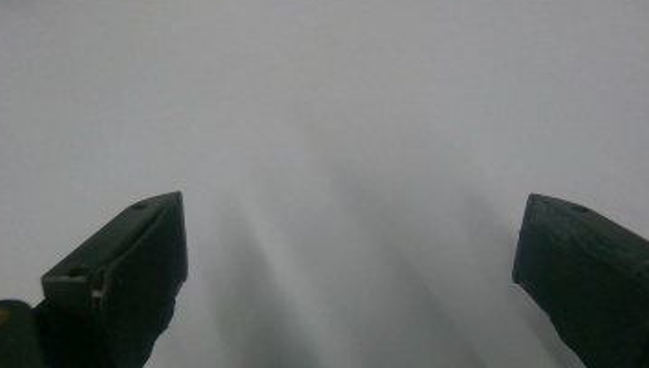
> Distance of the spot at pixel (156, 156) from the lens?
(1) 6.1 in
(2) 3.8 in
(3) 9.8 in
1
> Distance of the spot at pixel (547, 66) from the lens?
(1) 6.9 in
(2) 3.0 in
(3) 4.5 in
1
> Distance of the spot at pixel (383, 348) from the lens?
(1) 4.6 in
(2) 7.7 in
1
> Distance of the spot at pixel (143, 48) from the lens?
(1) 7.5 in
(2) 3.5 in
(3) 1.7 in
1
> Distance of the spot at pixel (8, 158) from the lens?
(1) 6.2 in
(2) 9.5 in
1
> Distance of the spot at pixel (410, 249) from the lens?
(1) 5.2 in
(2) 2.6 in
1
